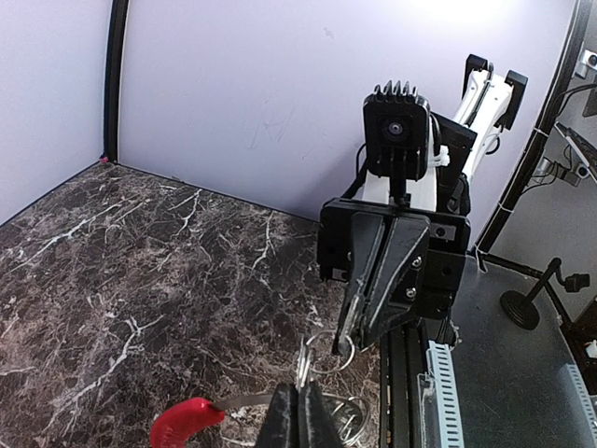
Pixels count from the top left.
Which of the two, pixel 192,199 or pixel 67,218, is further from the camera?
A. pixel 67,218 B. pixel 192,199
B

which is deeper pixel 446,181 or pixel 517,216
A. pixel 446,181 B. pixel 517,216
B

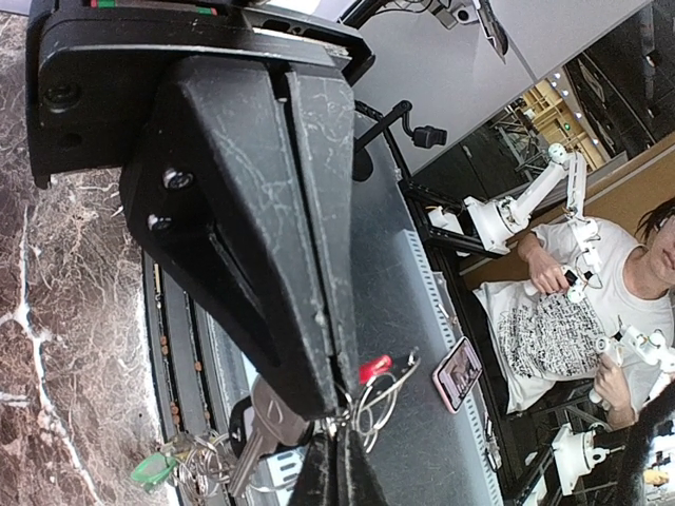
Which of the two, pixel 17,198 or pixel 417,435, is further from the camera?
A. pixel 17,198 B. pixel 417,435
B

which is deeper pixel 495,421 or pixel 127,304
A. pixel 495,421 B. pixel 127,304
A

